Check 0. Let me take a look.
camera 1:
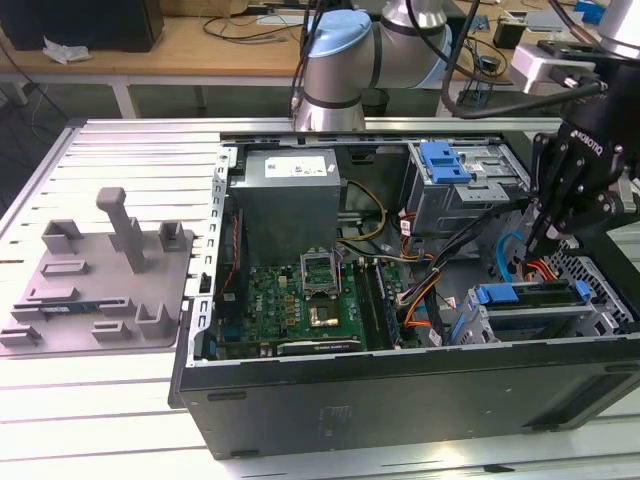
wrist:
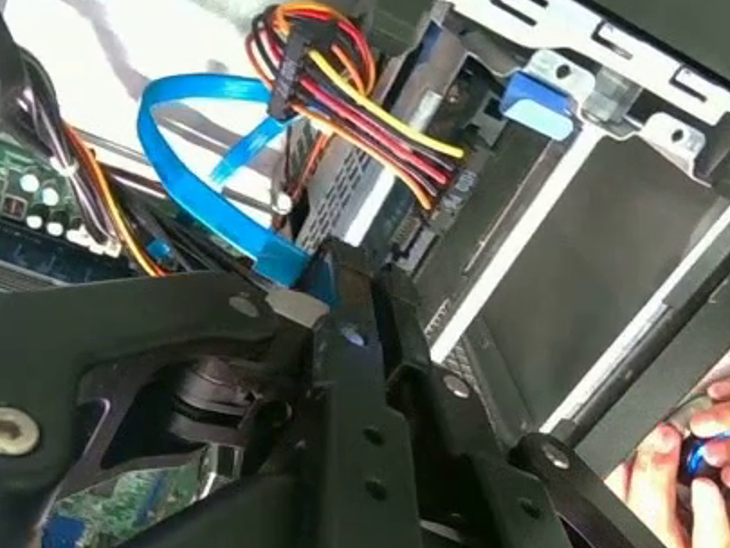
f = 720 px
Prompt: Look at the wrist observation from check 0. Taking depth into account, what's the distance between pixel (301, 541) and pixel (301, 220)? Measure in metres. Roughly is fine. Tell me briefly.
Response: Around 0.19 m.

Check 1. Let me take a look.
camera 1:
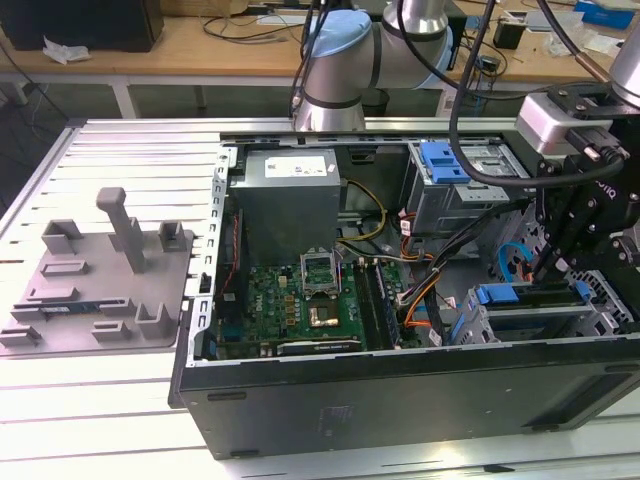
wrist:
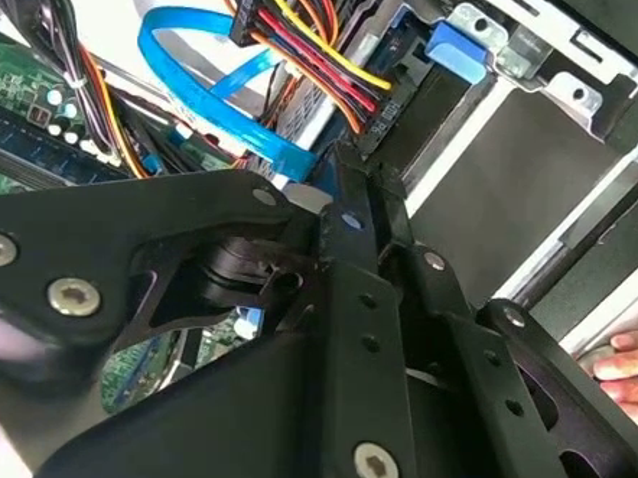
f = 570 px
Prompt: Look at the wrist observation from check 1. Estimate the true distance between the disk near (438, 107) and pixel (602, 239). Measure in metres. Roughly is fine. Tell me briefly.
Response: Roughly 0.06 m.

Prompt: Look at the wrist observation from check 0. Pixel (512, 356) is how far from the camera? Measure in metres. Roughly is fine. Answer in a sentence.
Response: The depth is 0.29 m.

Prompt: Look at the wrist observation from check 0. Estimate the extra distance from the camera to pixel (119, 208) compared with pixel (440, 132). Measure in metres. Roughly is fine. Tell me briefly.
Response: by 0.08 m

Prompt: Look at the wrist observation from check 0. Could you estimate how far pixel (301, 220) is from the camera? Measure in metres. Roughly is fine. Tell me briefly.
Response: About 0.26 m.

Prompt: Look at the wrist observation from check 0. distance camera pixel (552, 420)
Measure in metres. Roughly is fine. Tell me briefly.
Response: About 0.22 m.

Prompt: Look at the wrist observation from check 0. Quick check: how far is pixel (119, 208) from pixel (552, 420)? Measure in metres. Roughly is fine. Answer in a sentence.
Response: I get 0.17 m.

